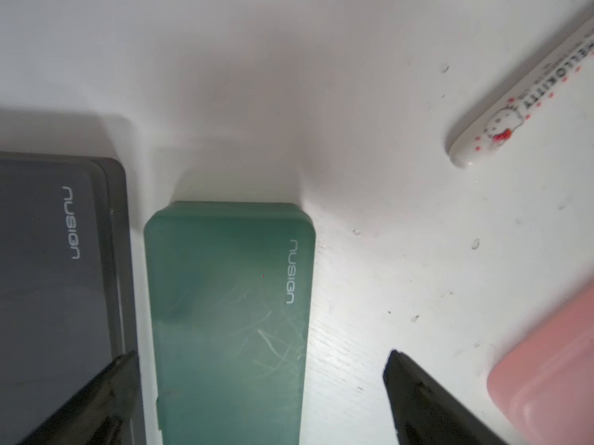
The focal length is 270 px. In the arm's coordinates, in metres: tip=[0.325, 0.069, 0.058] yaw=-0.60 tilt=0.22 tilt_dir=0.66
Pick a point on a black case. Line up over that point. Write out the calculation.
Black case: at (22, 221)
Going straight down, the gripper lands at: (259, 324)
Gap right in the picture ≈ -0.089 m
Gap up in the picture ≈ 0.045 m
Picture right, in the arm's axes = (cos(yaw), sin(yaw)) = (cos(-0.60), sin(-0.60)) = (0.825, -0.565)
Picture up, in the arm's axes = (-sin(yaw), cos(yaw)) = (0.565, 0.825)
Move = gap right × picture right + gap up × picture up = -0.089 × (0.825, -0.565) + 0.045 × (0.565, 0.825) = (-0.048, 0.087) m
New position = tip + move = (0.325, 0.069) + (-0.048, 0.087) = (0.277, 0.156) m
Length of the move = √((-0.048)² + 0.087²) = 0.099 m
Lined up to begin with (within 0.02 m)? 0.099 ≥ 0.02, so no
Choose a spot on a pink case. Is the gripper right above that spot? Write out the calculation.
Pink case: at (568, 387)
Going straight down, the gripper lands at: (259, 324)
Gap right in the picture ≈ 0.168 m
Gap up in the picture ≈ -0.050 m
Picture right, in the arm's axes = (cos(yaw), sin(yaw)) = (cos(-0.60), sin(-0.60)) = (0.825, -0.565)
Picture up, in the arm's axes = (-sin(yaw), cos(yaw)) = (0.565, 0.825)
Move = gap right × picture right + gap up × picture up = 0.168 × (0.825, -0.565) + (-0.050) × (0.565, 0.825) = (0.110, -0.136) m
New position = tip + move = (0.325, 0.069) + (0.110, -0.136) = (0.435, -0.067) m
Length of the move = √(0.110² + (-0.136)²) = 0.175 m
Lined up (within 0.02 m)? 0.175 ≥ 0.02, so no
